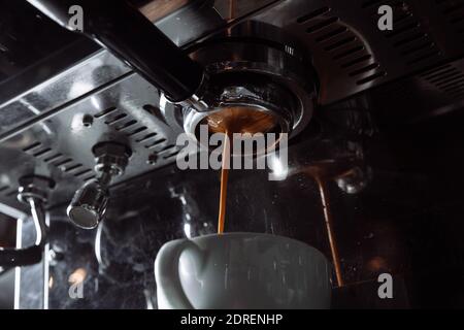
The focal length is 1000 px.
### What gripper opening do I need for the cup handle seen at (172, 273)? Tell me briefly.
Best guess: 2.8cm.

### Tell me the actual length of the white ceramic cup seen at (241, 272). Tell me briefly.
Around 10.2cm, longest side.

### Sanity check: how long is the cup rim seen at (261, 235) really? Tell me briefly.
Looks like 9.1cm.

### Report the depth value at the white ceramic cup seen at (241, 272). Tell me briefly.
About 58.9cm from the camera.

